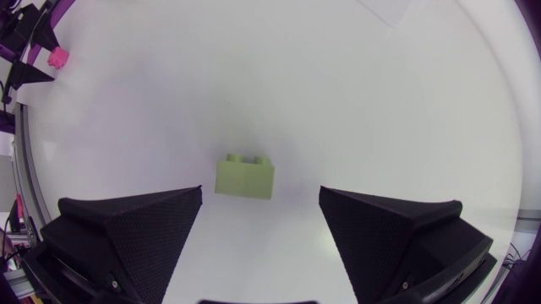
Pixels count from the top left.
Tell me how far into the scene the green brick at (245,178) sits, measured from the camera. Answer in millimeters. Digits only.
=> 99
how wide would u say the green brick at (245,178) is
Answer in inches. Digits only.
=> 0.7
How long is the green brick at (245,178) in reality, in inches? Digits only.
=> 1.2
